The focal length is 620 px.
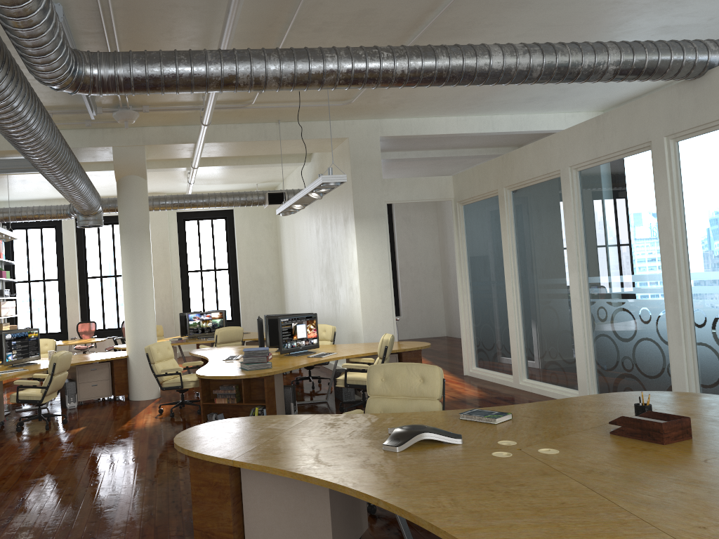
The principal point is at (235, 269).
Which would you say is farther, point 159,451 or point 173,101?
point 173,101

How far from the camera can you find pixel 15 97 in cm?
520

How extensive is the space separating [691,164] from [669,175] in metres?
0.23

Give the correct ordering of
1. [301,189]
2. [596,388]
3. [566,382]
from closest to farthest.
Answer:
[596,388], [566,382], [301,189]

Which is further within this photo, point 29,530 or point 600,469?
point 29,530

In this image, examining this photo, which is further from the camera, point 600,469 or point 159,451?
point 159,451

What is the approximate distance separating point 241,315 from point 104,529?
1258cm

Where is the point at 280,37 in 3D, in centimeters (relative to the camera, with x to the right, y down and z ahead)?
(50, -255, 684)

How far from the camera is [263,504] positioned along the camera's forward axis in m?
3.77

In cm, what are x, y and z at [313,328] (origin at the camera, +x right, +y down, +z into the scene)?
(113, 85, 895)

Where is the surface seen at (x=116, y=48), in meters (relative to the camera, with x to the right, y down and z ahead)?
(-1.28, -2.39, 6.72)

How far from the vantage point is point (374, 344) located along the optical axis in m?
9.49

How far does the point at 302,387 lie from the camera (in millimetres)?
10401

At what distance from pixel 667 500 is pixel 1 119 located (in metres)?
5.32

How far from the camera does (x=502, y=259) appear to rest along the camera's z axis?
941 cm

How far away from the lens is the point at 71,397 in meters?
9.91

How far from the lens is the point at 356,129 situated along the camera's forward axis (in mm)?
10498

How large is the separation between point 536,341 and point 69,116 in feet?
24.4

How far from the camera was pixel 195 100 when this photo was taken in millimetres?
8895

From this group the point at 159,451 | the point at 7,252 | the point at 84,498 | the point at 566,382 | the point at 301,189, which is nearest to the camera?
the point at 84,498

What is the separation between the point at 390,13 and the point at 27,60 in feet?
12.7

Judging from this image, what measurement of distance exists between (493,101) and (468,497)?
8.71 m

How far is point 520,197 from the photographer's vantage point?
29.0ft
